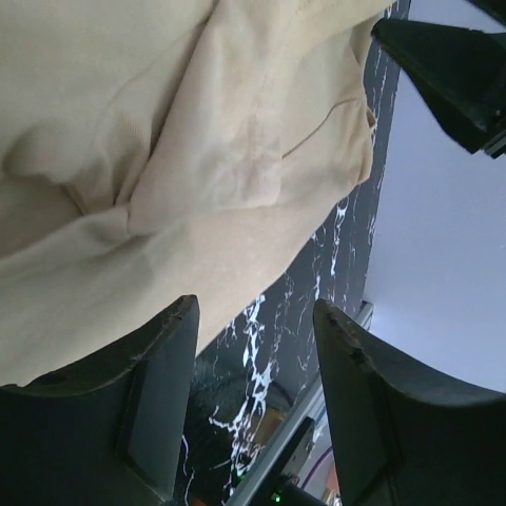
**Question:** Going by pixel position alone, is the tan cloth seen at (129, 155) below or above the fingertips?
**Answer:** Above.

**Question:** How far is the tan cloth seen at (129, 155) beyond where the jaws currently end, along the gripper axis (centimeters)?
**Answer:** 2.7 cm.

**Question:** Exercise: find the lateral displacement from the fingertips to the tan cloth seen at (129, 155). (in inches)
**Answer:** Left 1.6 in.

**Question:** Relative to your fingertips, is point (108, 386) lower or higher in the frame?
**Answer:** Lower.

